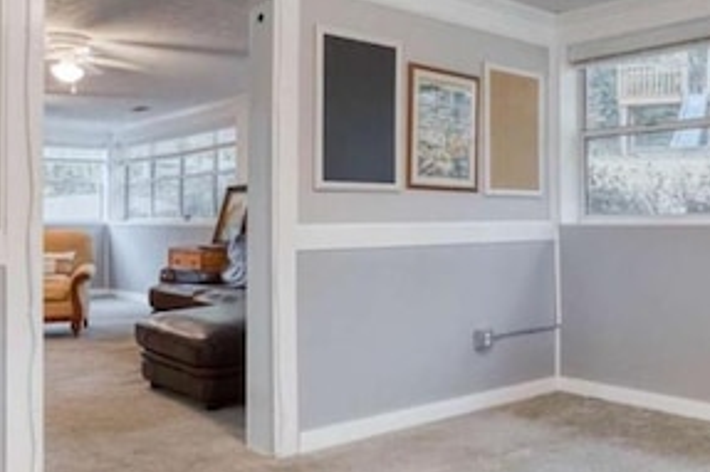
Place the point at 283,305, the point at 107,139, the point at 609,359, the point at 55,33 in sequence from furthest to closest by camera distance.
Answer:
the point at 107,139
the point at 55,33
the point at 609,359
the point at 283,305

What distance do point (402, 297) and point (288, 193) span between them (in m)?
0.88

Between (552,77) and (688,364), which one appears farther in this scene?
(552,77)

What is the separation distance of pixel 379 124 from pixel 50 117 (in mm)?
7257

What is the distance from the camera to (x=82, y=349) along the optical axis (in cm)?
694

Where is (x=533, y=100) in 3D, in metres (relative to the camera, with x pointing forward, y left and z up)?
(4.66, -1.15, 0.87)

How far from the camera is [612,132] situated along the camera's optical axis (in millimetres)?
4536

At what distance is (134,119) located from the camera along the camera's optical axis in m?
10.4

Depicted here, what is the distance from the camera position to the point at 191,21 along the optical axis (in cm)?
528

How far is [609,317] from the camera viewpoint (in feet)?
14.6

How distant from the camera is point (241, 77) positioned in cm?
745

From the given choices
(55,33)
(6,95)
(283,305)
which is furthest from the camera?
(55,33)

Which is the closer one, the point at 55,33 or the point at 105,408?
the point at 105,408

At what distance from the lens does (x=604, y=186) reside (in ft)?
15.3

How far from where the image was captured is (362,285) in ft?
12.8

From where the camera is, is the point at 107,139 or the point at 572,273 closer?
the point at 572,273

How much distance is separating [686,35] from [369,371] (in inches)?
101

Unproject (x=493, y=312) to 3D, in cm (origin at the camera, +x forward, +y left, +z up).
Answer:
(445, -85, -46)

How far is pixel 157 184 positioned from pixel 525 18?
727 cm

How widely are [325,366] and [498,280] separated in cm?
127

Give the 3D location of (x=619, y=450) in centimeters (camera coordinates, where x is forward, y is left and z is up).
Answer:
(344, -126, -102)

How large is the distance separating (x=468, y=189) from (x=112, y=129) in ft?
26.3

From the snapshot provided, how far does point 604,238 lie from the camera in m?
4.48
